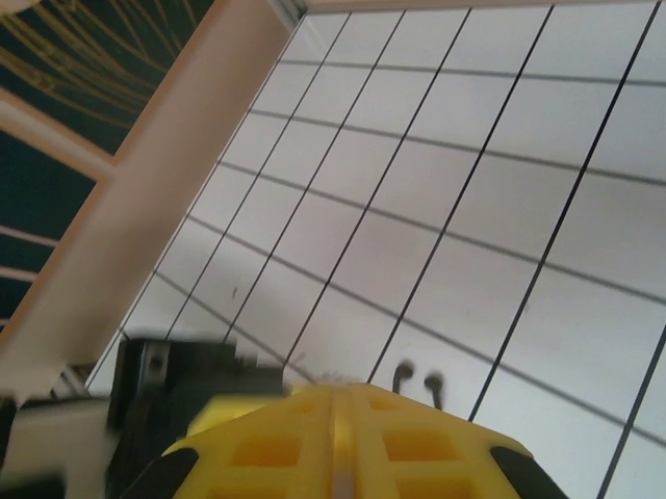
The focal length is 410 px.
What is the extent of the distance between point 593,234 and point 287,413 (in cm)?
37.3

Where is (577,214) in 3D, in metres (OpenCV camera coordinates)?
(0.222, -0.036, 0.371)

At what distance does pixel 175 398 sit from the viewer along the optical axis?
0.409 feet

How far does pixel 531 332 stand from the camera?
35.4 cm

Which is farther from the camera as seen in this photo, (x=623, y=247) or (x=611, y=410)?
(x=623, y=247)

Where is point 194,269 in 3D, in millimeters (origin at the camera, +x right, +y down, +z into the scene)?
(-201, 23, 595)

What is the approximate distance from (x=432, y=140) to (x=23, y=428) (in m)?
0.452

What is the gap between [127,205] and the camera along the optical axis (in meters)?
0.647

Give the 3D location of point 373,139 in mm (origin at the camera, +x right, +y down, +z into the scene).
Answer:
(51, -145, 523)

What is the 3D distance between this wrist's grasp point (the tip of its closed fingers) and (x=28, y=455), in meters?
0.101

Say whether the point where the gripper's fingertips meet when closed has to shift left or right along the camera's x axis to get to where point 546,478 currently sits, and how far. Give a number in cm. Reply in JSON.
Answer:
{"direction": "right", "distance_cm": 2.7}

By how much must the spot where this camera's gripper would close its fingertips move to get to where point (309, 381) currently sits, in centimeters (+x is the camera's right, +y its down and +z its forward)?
(-2.7, 10.2, 34.6)

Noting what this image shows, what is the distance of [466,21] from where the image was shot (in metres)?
0.521

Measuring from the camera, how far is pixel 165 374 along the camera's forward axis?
146 mm

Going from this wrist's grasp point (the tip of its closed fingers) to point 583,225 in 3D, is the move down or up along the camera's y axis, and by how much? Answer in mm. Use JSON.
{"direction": "up", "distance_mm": 60}

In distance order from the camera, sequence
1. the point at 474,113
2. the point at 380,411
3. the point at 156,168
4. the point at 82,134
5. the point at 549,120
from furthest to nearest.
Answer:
the point at 156,168 → the point at 82,134 → the point at 474,113 → the point at 549,120 → the point at 380,411

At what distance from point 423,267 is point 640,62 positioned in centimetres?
28.8

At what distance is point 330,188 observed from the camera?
1.728 feet

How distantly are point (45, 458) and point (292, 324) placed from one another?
1.165 feet

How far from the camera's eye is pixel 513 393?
1.126 feet

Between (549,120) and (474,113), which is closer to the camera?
(549,120)

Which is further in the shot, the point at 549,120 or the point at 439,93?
the point at 439,93

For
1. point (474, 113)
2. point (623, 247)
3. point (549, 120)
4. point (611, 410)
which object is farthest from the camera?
point (474, 113)

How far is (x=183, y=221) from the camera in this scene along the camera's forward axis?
0.650 m

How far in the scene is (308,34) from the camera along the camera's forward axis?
0.676 meters

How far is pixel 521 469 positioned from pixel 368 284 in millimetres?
391

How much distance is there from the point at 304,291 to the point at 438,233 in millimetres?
168
